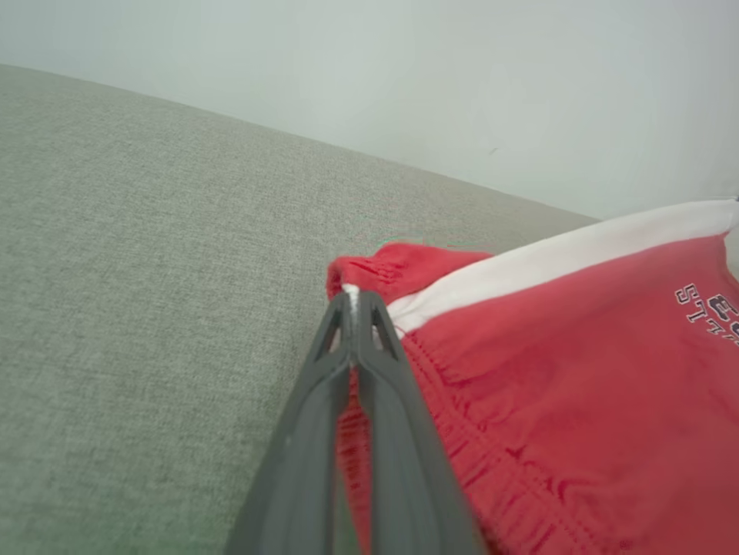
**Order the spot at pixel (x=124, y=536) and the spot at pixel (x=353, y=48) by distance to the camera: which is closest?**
spot at pixel (x=124, y=536)

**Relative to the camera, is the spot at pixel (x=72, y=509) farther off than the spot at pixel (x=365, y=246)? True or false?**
False

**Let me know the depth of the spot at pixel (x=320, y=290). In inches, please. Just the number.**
6.5

